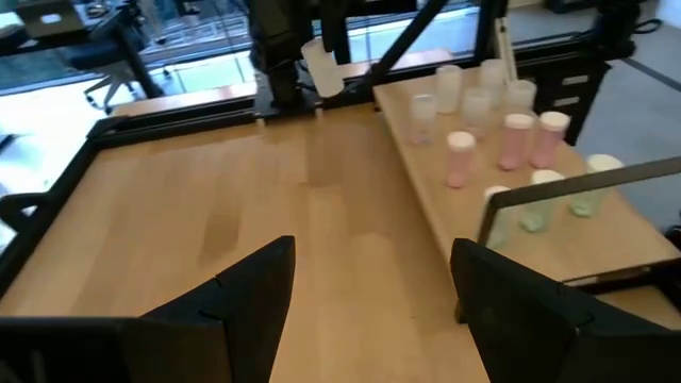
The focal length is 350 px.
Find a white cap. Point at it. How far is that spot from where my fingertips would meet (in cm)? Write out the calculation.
Where the fingertips would meet: at (375, 255), depth ~ 11.0 cm
White cap: at (554, 120), depth ~ 35.9 cm
Ahead = object depth - fingertip depth = 35.9 - 11.0 = 24.9 cm
Right of the fingertips ~ 21.2 cm
Down from the fingertips ~ -9.7 cm
Distance = sqrt(ahead**2 + right**2 + down**2) = sqrt(24.9**2 + 21.2**2 + (-9.7)**2) = 34.1 cm
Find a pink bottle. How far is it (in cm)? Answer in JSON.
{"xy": [518, 122], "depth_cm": 36.1}
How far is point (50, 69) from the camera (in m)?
2.94
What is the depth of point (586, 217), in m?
0.34
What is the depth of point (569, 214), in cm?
34.8
